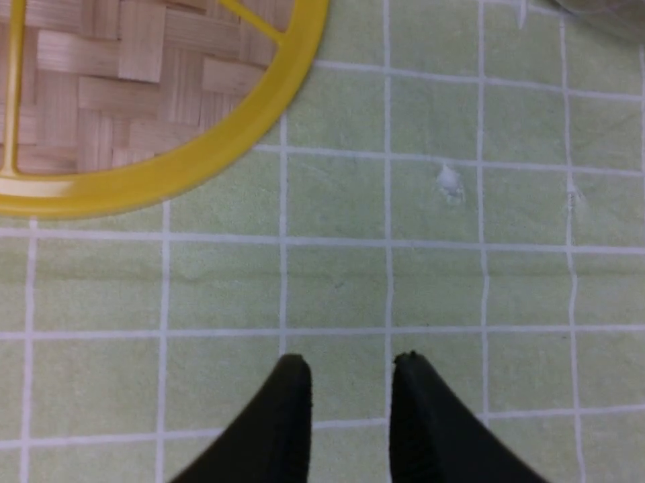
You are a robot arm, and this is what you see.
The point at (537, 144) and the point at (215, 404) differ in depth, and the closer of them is the point at (215, 404).
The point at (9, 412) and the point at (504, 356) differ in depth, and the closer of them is the point at (9, 412).
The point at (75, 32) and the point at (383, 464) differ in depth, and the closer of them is the point at (75, 32).
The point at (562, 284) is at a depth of 29 cm.
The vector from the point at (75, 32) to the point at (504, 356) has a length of 22 cm.
